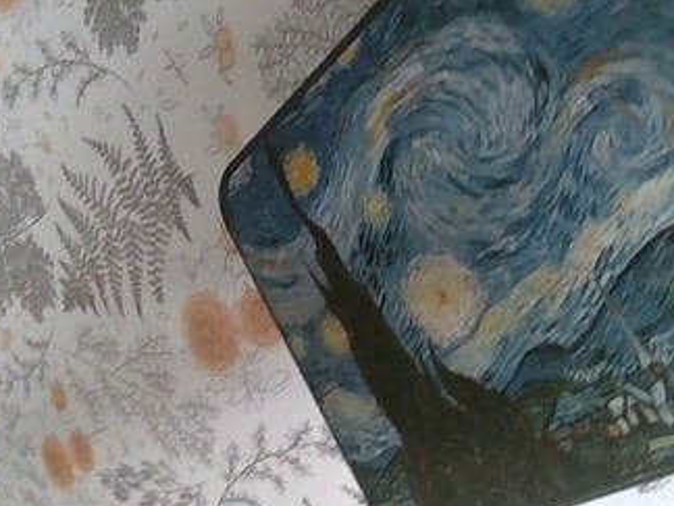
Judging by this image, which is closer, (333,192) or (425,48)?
(425,48)

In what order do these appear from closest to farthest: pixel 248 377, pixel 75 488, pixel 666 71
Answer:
pixel 666 71, pixel 248 377, pixel 75 488

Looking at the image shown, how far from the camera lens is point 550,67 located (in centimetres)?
17.6

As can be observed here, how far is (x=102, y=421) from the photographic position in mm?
481

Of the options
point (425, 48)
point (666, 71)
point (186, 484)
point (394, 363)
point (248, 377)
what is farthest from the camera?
point (186, 484)

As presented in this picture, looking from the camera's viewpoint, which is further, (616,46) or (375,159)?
(375,159)

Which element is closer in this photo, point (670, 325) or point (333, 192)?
point (670, 325)

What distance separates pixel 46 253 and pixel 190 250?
0.467 feet

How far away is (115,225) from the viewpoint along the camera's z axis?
1.418ft

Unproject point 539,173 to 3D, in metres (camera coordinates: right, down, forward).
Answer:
(0.044, -0.017, 0.181)

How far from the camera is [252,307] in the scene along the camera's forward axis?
0.370m

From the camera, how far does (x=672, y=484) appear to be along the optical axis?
9.84 inches

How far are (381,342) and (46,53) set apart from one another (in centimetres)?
31.0

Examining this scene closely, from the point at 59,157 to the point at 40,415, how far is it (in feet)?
0.613

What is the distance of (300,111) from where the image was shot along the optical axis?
22.5 cm

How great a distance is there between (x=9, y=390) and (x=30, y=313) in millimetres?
80

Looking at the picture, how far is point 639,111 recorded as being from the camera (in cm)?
16.5

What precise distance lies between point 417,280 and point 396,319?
14 mm

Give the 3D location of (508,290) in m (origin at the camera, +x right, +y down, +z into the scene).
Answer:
(0.040, 0.009, 0.191)

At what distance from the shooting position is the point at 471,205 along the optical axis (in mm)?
194

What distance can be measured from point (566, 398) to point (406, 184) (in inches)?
2.55

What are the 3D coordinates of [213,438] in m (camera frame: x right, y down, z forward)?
(-0.064, 0.095, 0.409)

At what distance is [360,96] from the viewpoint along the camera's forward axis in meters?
0.211
